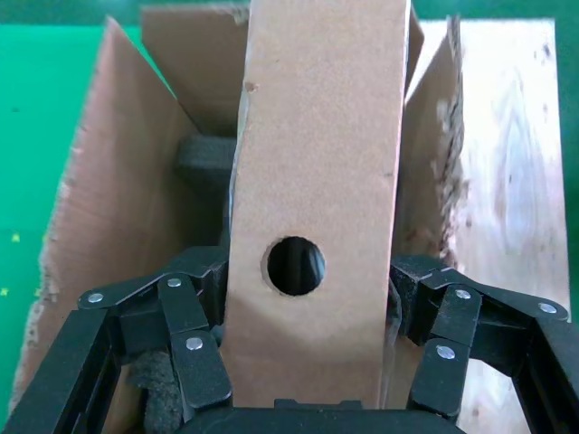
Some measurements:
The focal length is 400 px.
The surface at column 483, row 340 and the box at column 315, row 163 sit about 7 cm from each other.
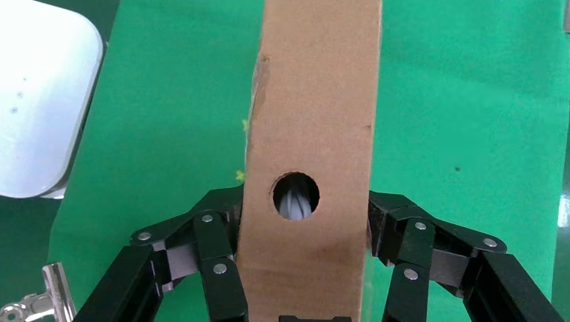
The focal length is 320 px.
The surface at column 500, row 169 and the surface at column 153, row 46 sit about 44 cm from each other.
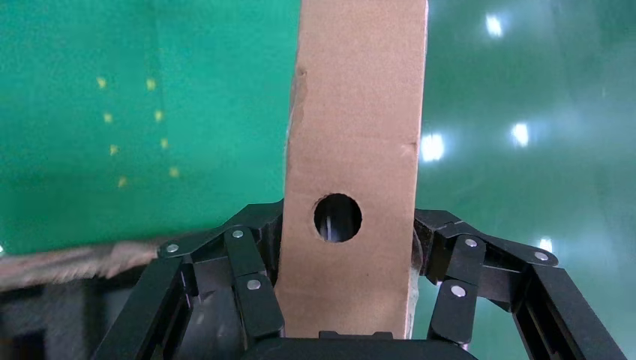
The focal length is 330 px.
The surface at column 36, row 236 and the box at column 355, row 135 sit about 54 cm from each other.
